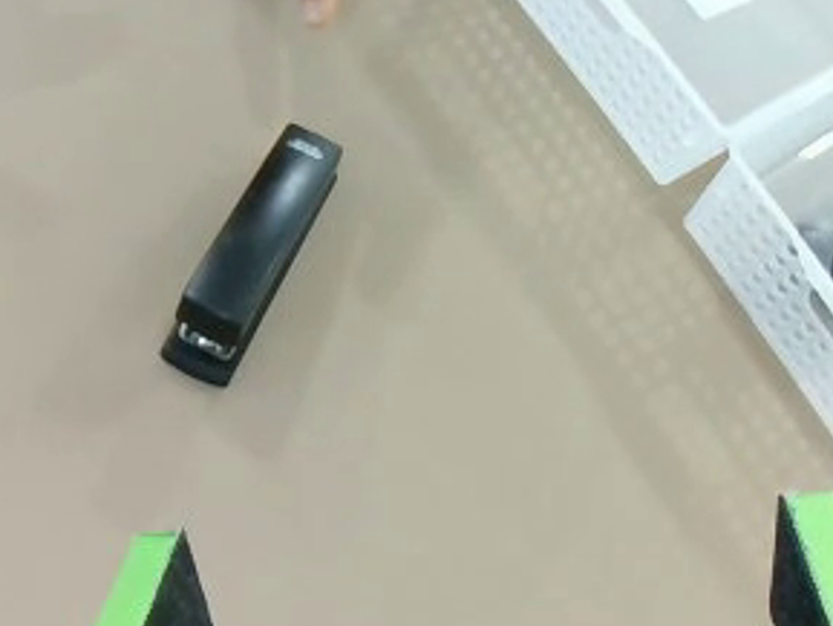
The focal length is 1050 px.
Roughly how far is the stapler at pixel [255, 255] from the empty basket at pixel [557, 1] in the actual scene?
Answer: My estimate is 234 mm.
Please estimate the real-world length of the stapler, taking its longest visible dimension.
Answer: I'd say 119 mm.
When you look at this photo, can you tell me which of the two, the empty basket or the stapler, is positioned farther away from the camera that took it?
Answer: I'd go with the empty basket.
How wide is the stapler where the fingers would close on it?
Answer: About 32 mm across.
